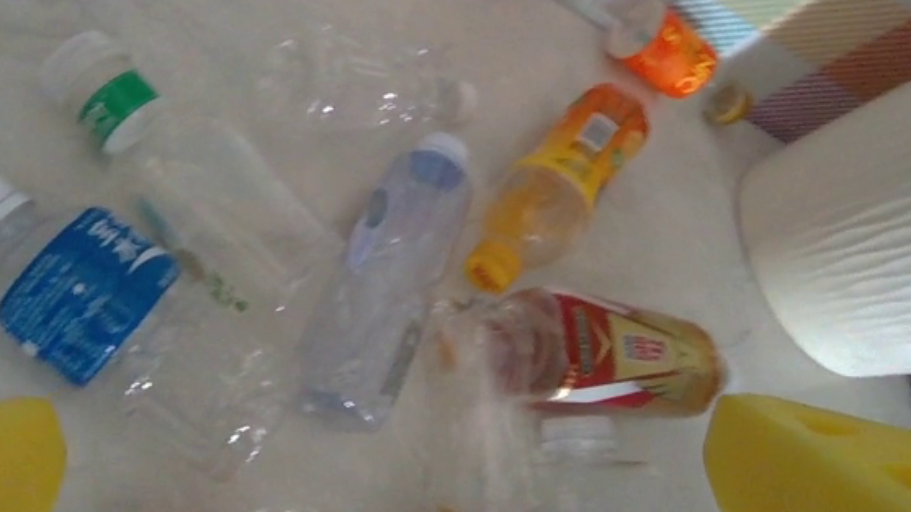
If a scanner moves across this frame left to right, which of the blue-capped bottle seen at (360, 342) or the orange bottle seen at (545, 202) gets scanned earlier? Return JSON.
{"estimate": "the blue-capped bottle"}
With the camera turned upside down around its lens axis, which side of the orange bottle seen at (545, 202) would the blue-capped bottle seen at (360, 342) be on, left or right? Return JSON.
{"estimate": "right"}
